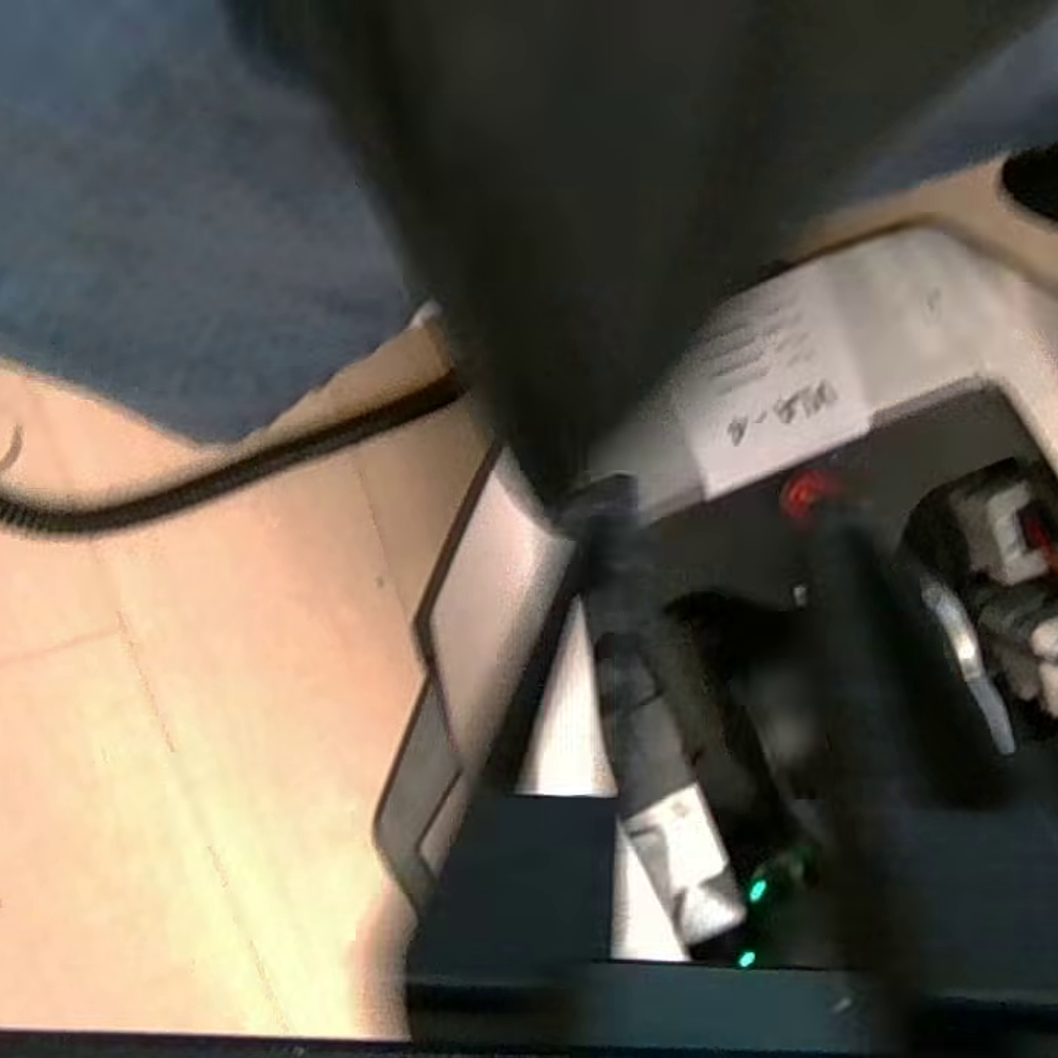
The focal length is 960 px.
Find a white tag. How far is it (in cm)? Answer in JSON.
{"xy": [764, 384], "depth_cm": 52.6}
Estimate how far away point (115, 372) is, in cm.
28.0
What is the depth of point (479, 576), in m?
0.543
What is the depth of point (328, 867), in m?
0.787
